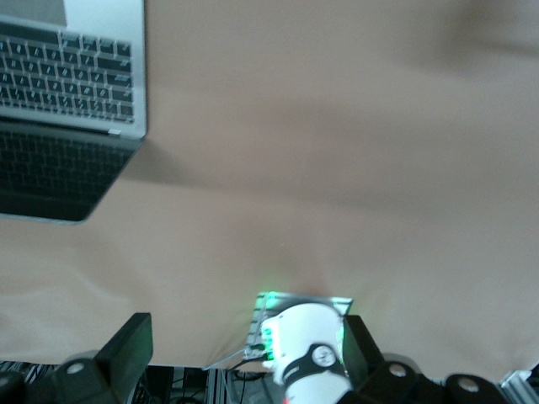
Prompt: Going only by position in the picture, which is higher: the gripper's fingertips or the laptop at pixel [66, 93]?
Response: the laptop at pixel [66, 93]

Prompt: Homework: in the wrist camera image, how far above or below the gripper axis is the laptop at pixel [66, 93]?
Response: 6.7in up

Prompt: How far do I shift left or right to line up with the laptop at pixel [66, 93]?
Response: 9.8in left

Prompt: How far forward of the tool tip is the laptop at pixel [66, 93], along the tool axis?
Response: 10.7in

